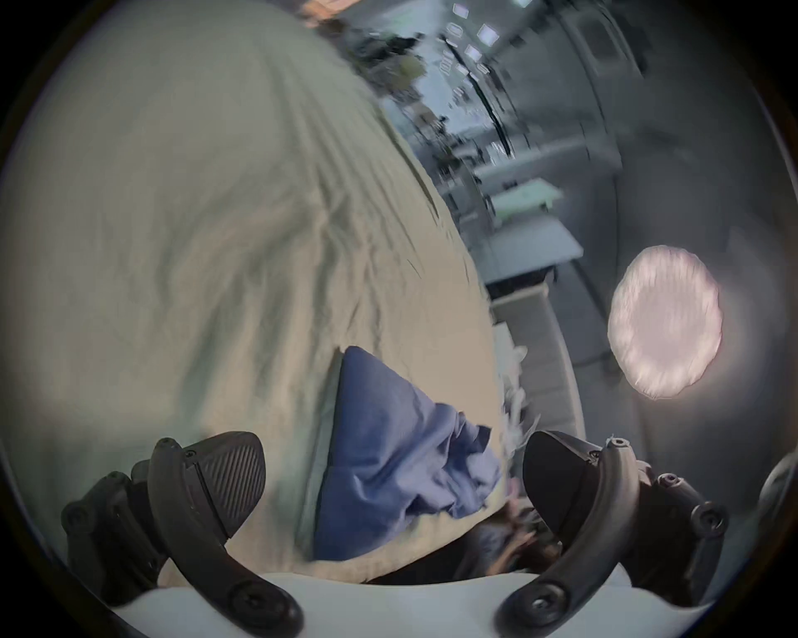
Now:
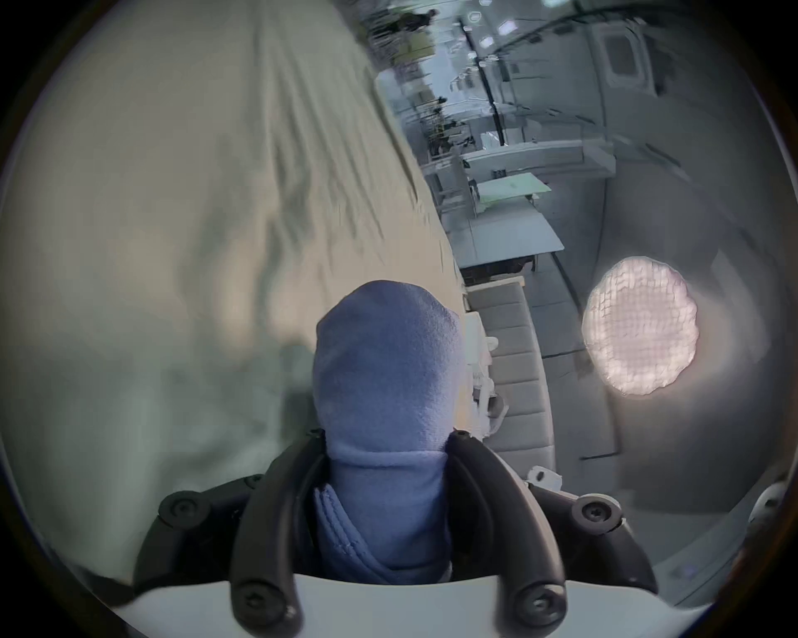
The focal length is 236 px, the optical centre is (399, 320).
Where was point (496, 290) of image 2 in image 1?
[522, 302]
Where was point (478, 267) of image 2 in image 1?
[500, 282]
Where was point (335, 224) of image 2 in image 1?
[374, 237]
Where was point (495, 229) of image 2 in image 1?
[512, 241]
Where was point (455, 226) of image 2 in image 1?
[475, 243]
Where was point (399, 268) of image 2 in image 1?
[431, 279]
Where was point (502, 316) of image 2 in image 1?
[529, 327]
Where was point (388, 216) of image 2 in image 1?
[417, 231]
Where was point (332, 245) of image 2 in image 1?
[374, 256]
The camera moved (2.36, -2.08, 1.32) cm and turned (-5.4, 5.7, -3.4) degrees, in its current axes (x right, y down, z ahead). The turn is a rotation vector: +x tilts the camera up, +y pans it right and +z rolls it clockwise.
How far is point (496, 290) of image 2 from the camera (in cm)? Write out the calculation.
Same point in image 1: (522, 302)
Lens distortion: too large to triangulate
Depth ≈ 139.7 cm
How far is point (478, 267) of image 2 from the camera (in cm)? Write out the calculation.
Same point in image 1: (500, 282)
Lens distortion: small
Without the rotation = (500, 282) rotated by (5.4, -5.7, 3.4) degrees = (477, 266)
Disparity in x = 477 − 478 = -1 px, too small to triangulate
Depth ≈ 305.2 cm
